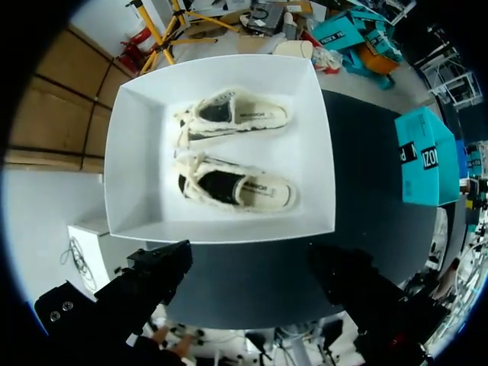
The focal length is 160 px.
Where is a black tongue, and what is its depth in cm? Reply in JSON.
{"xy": [219, 183], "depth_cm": 27.8}
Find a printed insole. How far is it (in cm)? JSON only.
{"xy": [267, 194], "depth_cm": 32.0}
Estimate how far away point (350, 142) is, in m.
0.35
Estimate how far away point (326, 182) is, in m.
0.23
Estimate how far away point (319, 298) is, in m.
0.35
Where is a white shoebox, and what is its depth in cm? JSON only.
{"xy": [148, 209], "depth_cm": 32.0}
